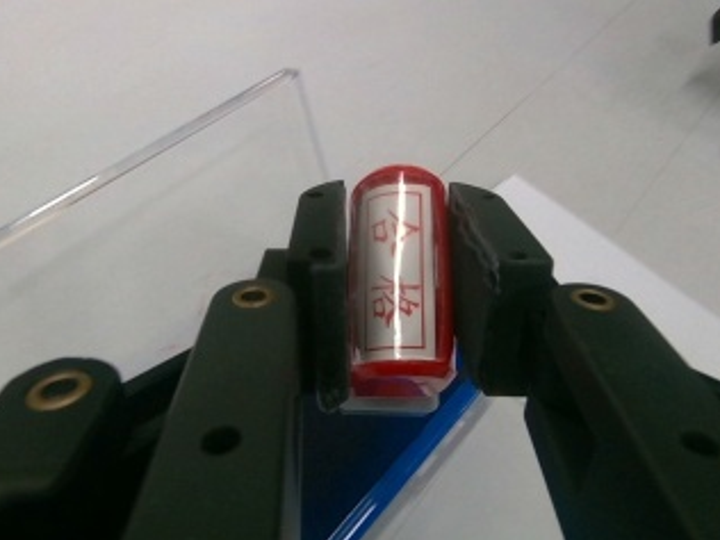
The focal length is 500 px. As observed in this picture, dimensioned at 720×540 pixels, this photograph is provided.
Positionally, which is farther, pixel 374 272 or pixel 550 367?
pixel 374 272

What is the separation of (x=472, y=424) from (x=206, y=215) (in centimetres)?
15.8

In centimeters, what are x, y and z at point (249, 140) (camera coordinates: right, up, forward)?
(-6.1, 7.1, 27.1)

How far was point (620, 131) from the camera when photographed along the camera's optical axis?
0.305m

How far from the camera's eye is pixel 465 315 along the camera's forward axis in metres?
0.097

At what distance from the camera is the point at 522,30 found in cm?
35.2

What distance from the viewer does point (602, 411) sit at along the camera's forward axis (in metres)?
0.060

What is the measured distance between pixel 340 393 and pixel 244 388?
0.115 ft

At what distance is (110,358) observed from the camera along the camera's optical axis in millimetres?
204

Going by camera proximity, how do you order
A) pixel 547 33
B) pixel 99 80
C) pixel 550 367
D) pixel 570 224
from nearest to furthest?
pixel 550 367, pixel 570 224, pixel 99 80, pixel 547 33

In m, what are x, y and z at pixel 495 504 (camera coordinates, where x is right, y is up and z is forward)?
(0.052, -0.089, 0.187)

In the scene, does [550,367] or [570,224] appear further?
[570,224]

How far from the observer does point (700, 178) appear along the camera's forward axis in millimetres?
290

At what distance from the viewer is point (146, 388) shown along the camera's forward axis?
0.074m

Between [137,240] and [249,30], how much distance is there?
6.71 inches

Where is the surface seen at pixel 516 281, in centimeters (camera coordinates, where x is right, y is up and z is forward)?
(2.6, -0.2, 8.3)

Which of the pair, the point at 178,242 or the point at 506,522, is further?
the point at 178,242

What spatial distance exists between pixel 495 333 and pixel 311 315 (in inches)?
1.28

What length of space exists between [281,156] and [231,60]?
0.282 ft

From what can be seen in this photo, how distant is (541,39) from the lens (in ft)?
1.142

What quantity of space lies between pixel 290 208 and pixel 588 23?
28.2cm

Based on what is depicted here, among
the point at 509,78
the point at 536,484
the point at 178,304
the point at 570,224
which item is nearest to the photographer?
the point at 536,484

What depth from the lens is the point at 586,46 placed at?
1.147 feet
